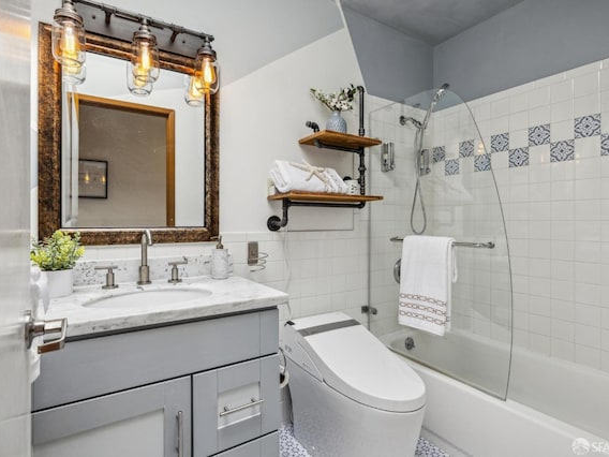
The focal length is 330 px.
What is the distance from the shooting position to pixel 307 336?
1605 mm

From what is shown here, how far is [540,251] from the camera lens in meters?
1.96

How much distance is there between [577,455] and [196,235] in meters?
1.73

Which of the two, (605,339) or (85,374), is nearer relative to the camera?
(85,374)

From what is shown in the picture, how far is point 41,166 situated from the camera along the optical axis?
1.22 meters

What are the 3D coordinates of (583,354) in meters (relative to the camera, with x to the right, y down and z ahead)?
(1.49, 0.67, 1.79)

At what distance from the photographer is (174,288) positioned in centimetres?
133

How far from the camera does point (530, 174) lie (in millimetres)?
2001

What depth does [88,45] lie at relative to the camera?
1316mm

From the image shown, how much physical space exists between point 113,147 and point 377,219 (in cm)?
150

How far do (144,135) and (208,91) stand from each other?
1.15 ft

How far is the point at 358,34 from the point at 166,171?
1.55 meters

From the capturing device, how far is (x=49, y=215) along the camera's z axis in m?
1.24

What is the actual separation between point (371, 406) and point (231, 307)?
675 millimetres

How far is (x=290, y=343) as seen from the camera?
169 cm

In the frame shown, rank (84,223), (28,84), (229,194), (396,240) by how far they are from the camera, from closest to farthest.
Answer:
(28,84)
(84,223)
(229,194)
(396,240)

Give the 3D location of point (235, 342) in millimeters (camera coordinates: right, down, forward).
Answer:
(-226, 373, 1085)

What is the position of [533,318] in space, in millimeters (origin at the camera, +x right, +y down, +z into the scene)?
(1347, 528, 1976)

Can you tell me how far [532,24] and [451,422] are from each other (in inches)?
90.9

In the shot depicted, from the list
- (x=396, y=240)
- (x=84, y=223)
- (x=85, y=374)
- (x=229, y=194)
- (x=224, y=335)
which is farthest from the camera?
(x=396, y=240)

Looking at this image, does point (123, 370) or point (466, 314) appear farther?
point (466, 314)

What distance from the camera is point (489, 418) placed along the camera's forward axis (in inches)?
58.1

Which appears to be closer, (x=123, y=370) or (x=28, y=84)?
(x=28, y=84)
